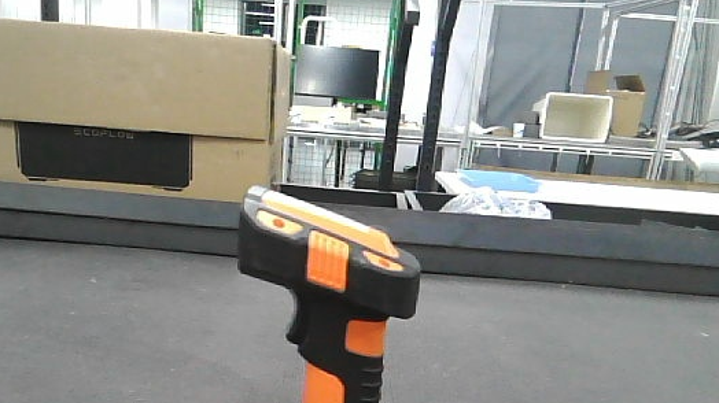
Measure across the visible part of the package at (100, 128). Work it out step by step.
Physical size: about 21.5 cm
Edges: (96, 188), (109, 27)
Size in pixels = sqrt((109 - 96)^2 + (188 - 27)^2) = 162 px
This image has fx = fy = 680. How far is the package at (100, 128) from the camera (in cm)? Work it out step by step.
Depth = focal length * physical size / size in pixels = 680 * 21.5 / 162 = 90.2 cm
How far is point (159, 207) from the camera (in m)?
0.934
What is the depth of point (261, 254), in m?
0.331
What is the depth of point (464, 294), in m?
0.839
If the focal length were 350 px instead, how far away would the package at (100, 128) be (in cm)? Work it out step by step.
Depth = focal length * physical size / size in pixels = 350 * 21.5 / 162 = 46.5 cm
